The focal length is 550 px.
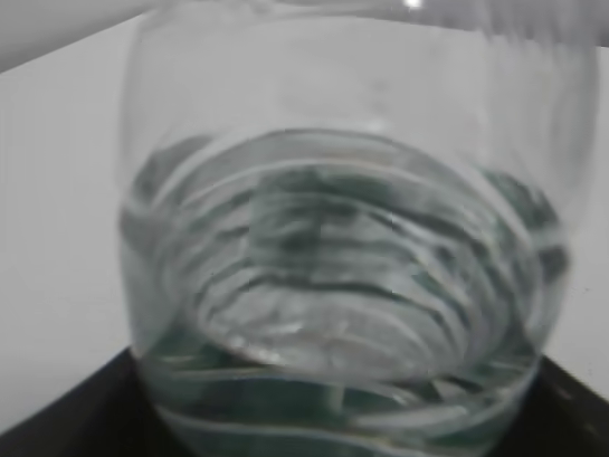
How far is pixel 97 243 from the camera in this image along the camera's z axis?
0.224 m

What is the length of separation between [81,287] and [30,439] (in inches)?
5.16

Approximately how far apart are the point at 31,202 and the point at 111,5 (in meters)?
0.295

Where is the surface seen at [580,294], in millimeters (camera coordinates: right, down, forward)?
(106, 25, 211)

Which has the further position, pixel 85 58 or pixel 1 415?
pixel 85 58

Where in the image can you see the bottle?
[343,251]

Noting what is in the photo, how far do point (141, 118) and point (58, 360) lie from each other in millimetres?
184

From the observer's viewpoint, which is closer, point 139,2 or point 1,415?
point 1,415

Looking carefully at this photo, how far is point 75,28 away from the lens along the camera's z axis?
1.474 ft

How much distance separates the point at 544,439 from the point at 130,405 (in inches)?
2.67

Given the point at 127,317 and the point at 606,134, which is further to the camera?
the point at 606,134

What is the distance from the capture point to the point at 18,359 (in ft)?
0.570

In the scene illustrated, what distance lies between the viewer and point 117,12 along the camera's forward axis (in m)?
0.485

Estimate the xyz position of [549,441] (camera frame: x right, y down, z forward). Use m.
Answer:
(0.039, 0.034, 0.087)

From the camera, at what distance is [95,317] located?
189 mm

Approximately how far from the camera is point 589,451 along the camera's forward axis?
0.243ft

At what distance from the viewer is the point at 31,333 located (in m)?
0.183

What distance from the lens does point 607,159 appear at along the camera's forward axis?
12.07 inches
